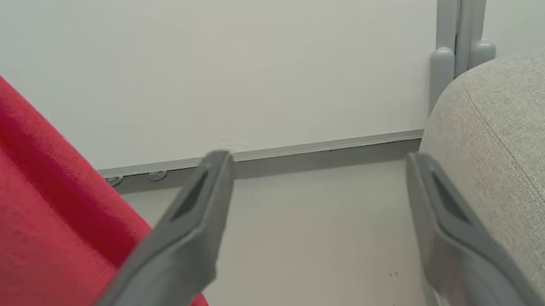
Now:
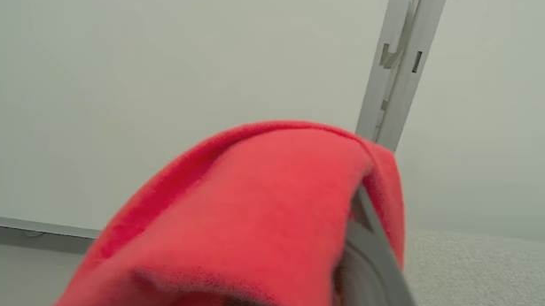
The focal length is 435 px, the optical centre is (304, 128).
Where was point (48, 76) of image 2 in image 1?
[121, 17]
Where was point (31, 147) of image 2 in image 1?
[130, 92]
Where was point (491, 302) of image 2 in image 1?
out of view
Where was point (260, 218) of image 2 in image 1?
moved
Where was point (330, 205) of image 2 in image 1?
moved
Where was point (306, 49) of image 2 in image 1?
out of view
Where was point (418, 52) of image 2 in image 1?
out of view
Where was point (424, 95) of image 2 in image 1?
out of view
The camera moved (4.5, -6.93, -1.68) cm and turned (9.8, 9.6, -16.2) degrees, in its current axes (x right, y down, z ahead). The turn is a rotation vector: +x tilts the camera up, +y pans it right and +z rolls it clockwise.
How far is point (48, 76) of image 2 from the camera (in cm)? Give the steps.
Same point in image 1: (121, 17)
Lens distortion: small
Without the rotation = (121, 17) rotated by (-9.8, -9.6, 16.2) degrees = (69, 29)
Parallax in y = 29 - 76 = -47 px
Pixels from centre = 29 - 128 = -99 px
Depth = (focal length * move down - pixels from centre * move ahead) / parallax = (435 * (-6.93) - (-99) * (-1.68)) / (-47) = (-3014.55 - 166.32) / (-47) = -3180.87 / (-47) = 67.7 cm
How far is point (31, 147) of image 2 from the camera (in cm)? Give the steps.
Same point in image 1: (130, 92)
Lens distortion: small
Without the rotation = (130, 92) rotated by (-9.8, -9.6, 16.2) degrees = (50, 104)
Parallax in y = 104 - 147 = -43 px
Pixels from centre = 104 - 128 = -24 px
Depth = (focal length * move down - pixels from centre * move ahead) / parallax = (435 * (-6.93) - (-24) * (-1.68)) / (-43) = (-3014.55 - 40.32) / (-43) = -3054.87 / (-43) = 71.0 cm
